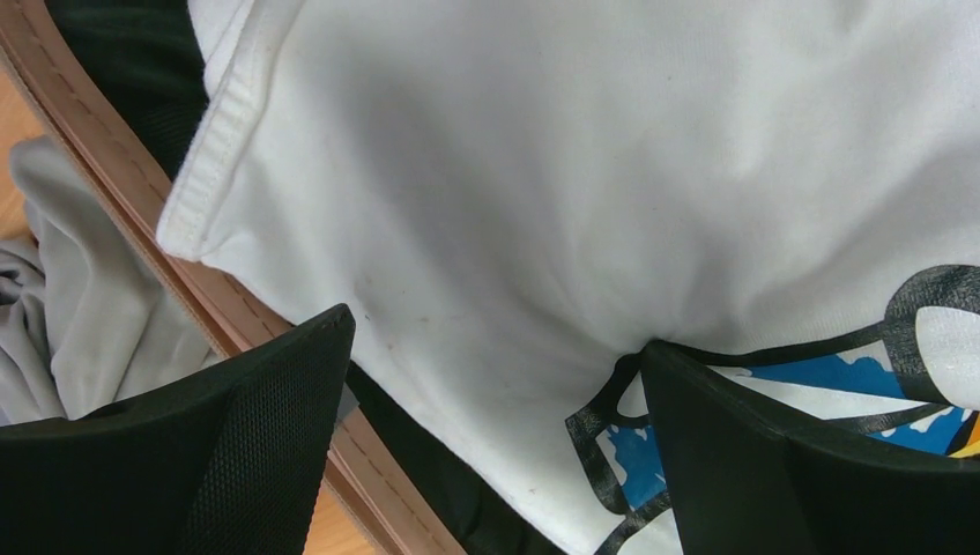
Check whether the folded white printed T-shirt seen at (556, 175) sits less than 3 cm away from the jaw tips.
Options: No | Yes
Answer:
No
